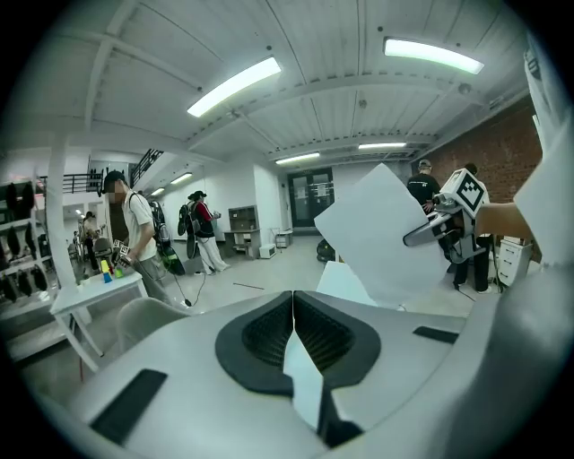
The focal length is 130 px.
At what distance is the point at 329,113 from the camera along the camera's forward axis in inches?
79.28

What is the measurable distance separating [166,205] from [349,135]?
22.486 feet

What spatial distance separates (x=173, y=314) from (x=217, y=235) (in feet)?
11.684

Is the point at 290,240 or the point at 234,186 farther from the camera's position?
the point at 290,240

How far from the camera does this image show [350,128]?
8.232 feet

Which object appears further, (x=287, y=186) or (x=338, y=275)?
(x=287, y=186)

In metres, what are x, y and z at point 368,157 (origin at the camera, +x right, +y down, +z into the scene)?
(2.721, -2.453, 3.966)

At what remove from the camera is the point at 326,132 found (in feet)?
8.898

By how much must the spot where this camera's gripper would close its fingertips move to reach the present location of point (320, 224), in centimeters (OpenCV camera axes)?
(6.7, -6.3, 20.5)

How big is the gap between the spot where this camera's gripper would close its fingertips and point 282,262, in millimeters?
2842

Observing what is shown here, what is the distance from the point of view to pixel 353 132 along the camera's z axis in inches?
104.78

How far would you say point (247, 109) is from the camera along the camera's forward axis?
1642 mm

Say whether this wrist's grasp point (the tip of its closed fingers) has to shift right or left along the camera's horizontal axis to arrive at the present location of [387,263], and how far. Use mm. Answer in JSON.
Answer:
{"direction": "right", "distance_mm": 215}

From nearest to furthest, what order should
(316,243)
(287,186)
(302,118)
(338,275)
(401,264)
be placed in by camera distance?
(401,264) < (338,275) < (302,118) < (316,243) < (287,186)

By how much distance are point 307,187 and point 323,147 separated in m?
1.909

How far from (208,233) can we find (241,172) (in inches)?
72.17

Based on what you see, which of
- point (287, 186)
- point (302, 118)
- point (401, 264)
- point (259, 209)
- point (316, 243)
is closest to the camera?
point (401, 264)

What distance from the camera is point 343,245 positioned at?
298 mm

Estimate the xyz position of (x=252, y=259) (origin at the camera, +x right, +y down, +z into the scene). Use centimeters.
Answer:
(-86.3, 73.7, 310.5)

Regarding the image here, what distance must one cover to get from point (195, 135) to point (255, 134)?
1.244 m

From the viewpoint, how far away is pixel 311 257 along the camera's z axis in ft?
9.805

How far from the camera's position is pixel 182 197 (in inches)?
158.11

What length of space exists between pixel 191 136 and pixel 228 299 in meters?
3.089

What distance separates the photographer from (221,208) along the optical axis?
3.558 meters

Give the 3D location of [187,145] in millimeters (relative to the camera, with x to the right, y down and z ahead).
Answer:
(-2106, -1731, 2179)

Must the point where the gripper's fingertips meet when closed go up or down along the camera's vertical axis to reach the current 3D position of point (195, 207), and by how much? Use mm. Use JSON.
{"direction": "up", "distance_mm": 423}

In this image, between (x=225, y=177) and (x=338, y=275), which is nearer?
(x=338, y=275)
